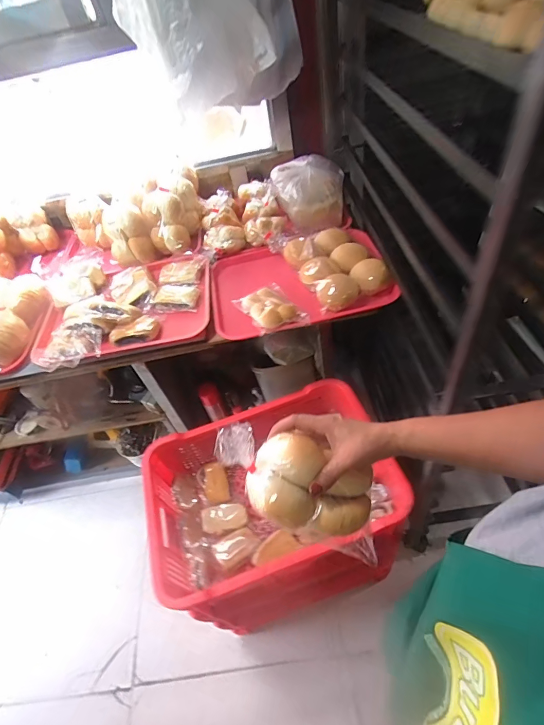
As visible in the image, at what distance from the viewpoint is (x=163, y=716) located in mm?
976

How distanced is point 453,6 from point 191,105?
0.434 metres

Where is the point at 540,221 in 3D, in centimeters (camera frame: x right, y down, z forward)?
(59.6, -31.2, 83.6)

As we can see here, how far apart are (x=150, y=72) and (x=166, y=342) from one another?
0.572 meters

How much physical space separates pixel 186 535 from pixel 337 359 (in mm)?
811

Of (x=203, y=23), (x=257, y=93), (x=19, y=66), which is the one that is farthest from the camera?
(x=19, y=66)

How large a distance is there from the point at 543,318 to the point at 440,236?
29.98 inches

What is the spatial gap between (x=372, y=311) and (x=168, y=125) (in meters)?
0.666

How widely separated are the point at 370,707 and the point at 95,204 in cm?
147.5

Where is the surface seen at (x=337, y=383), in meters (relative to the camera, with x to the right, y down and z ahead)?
(0.160, 0.051, 0.920)

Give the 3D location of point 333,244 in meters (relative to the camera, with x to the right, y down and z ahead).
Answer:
(0.151, -0.287, 0.918)

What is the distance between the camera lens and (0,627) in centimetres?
119.6

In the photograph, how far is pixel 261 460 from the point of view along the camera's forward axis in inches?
17.23

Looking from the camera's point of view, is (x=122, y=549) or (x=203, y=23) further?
(x=122, y=549)

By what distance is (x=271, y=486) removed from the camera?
410mm

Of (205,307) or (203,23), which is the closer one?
(203,23)

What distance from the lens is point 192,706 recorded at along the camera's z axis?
97.4cm

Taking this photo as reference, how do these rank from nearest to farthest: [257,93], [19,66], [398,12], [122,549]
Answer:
1. [398,12]
2. [257,93]
3. [19,66]
4. [122,549]

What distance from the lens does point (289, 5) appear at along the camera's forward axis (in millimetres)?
742

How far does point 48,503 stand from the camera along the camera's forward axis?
1.427 m

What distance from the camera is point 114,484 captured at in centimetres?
143.5

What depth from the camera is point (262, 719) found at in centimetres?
94.5

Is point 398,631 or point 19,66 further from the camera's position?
point 19,66
